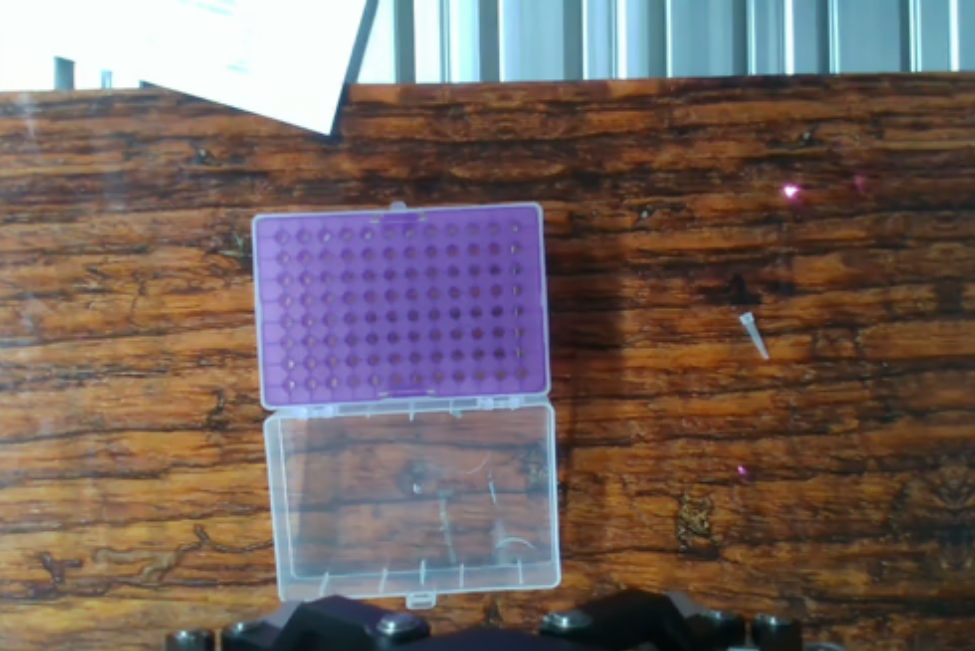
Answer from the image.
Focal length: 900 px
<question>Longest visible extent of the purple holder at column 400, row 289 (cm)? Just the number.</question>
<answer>12.2</answer>
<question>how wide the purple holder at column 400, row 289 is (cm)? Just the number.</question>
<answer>7.9</answer>
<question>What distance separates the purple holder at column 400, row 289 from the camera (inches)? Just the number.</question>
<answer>14.9</answer>
